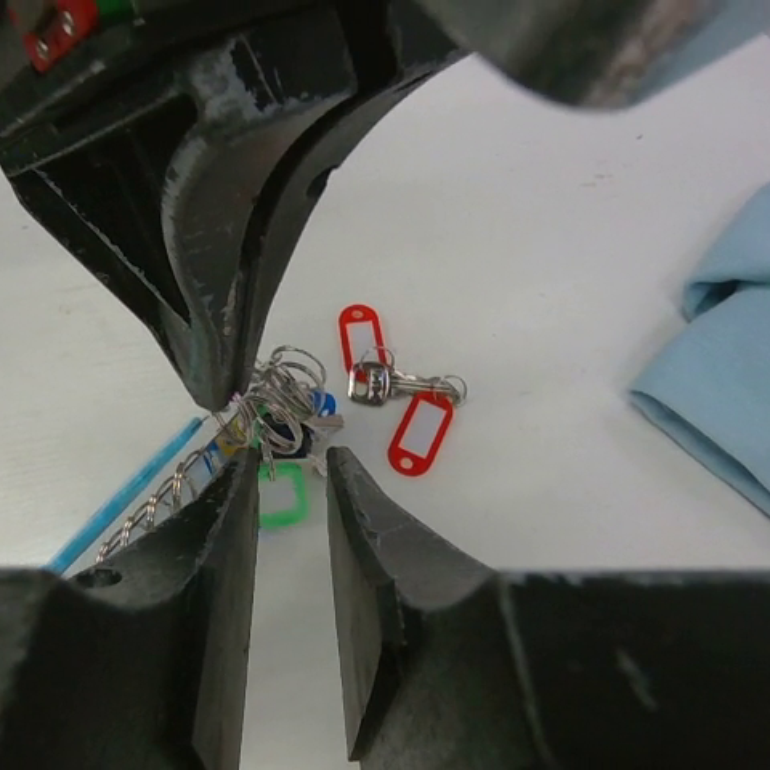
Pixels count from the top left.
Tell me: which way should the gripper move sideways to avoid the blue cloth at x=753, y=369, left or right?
Left.
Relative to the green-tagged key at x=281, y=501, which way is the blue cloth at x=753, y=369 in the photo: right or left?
Right.
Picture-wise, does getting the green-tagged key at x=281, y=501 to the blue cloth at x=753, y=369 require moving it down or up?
Up.
